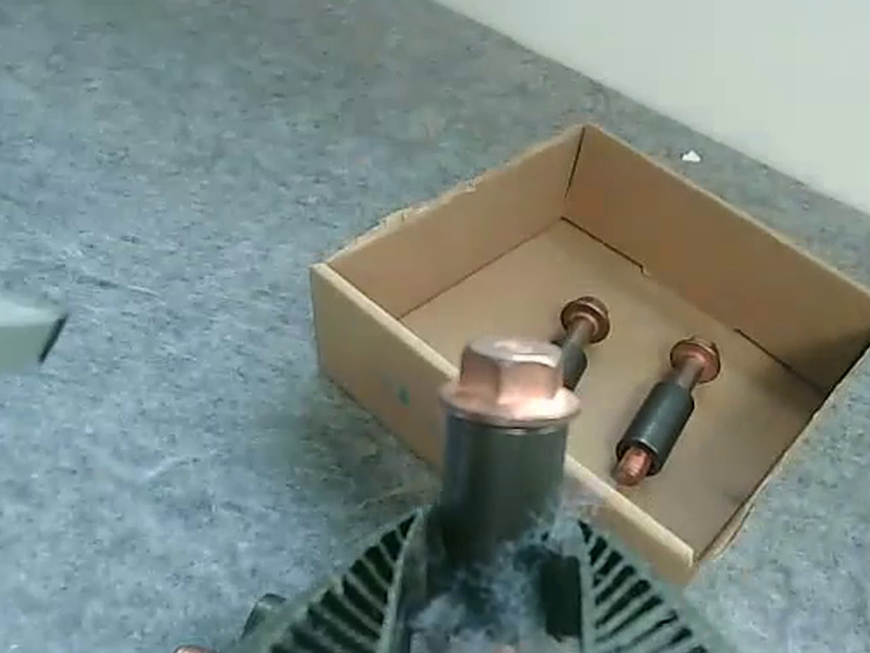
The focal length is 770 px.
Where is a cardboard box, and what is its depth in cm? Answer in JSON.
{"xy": [579, 217], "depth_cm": 36.8}
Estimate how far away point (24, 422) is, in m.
0.254
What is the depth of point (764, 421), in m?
0.314
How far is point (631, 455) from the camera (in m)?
0.274
